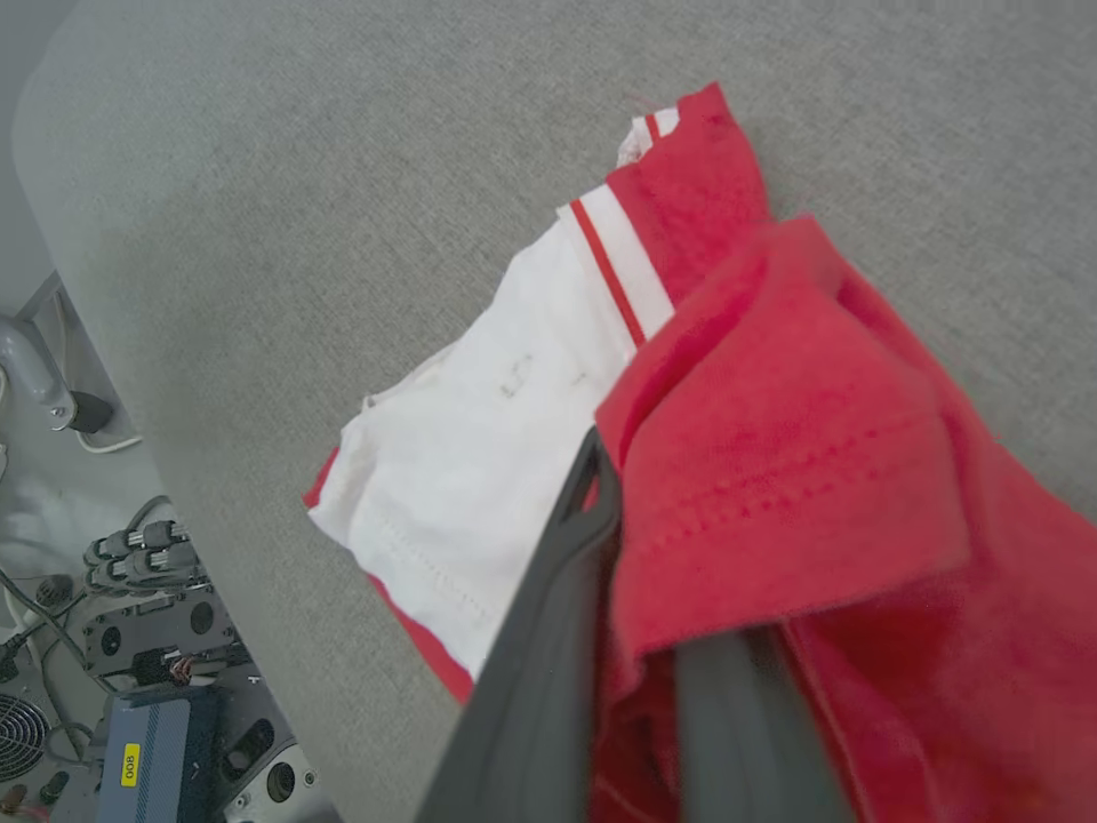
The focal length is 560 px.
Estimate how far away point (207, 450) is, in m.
0.239
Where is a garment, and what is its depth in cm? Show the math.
Location: (431, 495)
Edge pixels: (383, 596), (704, 89)
Span in pixels = √((704 − 383)² + (596 − 89)²) = 600 px
Actual span ≈ 18.3 cm
Distance = focal length × actual span / span in pixels = 560 × 18.3 / 600 = 17.1 cm
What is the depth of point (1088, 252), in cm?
15.4
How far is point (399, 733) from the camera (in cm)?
18.5
